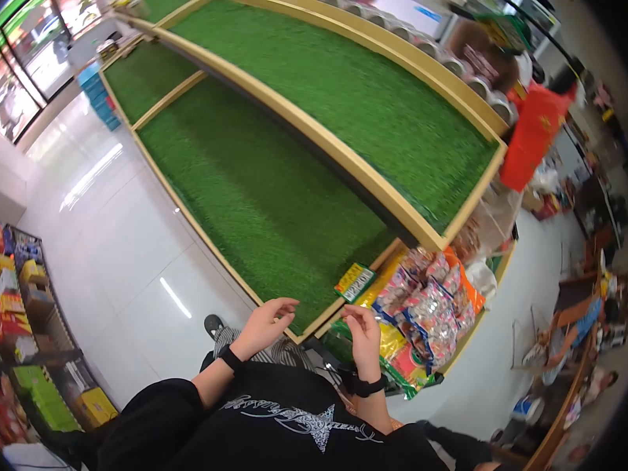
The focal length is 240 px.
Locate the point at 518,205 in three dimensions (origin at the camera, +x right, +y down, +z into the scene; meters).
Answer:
(0.972, -0.130, 0.820)

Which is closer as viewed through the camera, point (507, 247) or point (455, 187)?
point (455, 187)

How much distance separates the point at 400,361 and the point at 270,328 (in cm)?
43.3

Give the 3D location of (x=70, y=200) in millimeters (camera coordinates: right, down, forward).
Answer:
(-4650, -659, 2760)

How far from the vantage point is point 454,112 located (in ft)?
1.467

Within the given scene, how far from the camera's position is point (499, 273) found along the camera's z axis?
0.932 m

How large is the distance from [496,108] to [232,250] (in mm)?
941

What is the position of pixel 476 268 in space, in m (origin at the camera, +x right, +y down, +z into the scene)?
(0.645, 0.131, 0.787)

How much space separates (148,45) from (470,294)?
8.012 ft

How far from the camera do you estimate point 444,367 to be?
2.327ft

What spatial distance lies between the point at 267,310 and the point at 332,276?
395 mm

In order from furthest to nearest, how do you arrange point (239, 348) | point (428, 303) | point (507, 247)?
1. point (507, 247)
2. point (428, 303)
3. point (239, 348)

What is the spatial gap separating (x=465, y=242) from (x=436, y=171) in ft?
1.358

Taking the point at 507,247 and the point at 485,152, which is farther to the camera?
the point at 507,247

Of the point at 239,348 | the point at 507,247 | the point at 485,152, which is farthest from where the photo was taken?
the point at 507,247

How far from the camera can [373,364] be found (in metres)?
0.370

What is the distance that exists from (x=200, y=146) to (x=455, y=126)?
904 millimetres

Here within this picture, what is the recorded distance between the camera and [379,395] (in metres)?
0.347

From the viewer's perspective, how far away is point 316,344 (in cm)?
70.9

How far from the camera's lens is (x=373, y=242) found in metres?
0.796

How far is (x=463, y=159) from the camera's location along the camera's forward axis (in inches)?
16.96

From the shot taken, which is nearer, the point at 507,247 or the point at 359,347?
the point at 359,347

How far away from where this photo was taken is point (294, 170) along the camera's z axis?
859 mm
